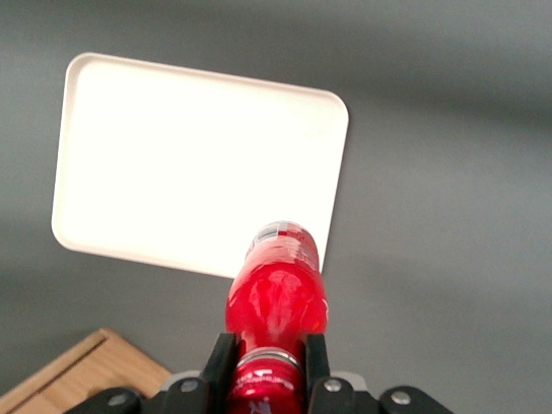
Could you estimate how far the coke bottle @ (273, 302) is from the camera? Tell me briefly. The z-distance from the camera to the coke bottle @ (273, 302) is 16.4 cm.
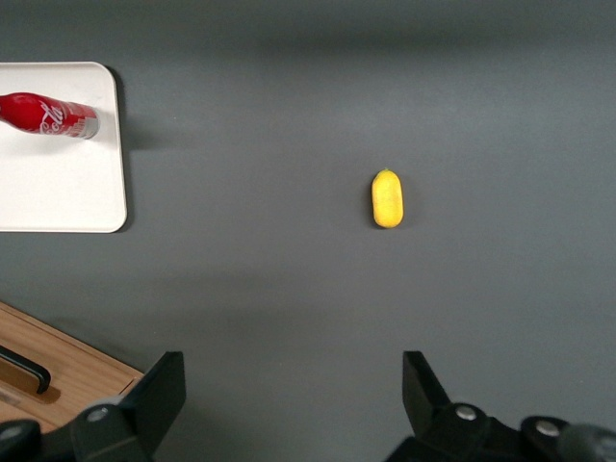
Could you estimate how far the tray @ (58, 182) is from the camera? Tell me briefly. The z-distance from the camera to the tray @ (58, 182) is 60.8 cm.
